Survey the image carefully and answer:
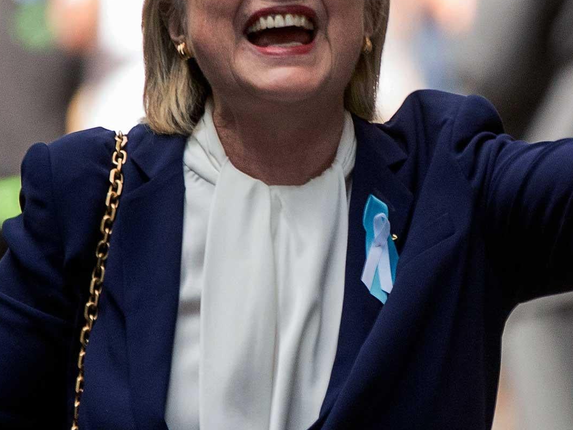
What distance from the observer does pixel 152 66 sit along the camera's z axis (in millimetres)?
5593

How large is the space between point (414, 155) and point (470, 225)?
324mm

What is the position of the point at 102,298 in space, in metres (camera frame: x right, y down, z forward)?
(-0.28, 0.13, 4.98)

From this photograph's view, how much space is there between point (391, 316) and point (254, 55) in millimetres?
558

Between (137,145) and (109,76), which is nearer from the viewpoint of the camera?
(137,145)

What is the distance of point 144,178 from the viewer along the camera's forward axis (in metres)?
5.16

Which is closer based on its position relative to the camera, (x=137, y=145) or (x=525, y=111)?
(x=137, y=145)

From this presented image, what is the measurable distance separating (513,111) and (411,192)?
5565mm

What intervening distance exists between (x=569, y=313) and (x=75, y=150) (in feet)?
17.1

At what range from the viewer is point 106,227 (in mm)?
5041

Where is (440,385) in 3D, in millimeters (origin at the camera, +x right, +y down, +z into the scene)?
(222, 247, 4735)

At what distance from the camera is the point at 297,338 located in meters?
4.83

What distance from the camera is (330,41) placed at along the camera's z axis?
5080mm

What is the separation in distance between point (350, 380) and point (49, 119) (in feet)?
24.4

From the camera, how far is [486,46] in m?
10.8

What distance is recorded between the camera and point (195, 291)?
4.97 metres

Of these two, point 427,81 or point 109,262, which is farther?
point 427,81

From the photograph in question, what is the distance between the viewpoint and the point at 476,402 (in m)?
4.83

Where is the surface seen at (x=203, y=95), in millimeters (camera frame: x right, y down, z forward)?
(-141, -202, 5535)

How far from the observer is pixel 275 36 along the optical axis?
513 centimetres

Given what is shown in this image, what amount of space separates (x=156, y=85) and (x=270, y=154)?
15.8 inches
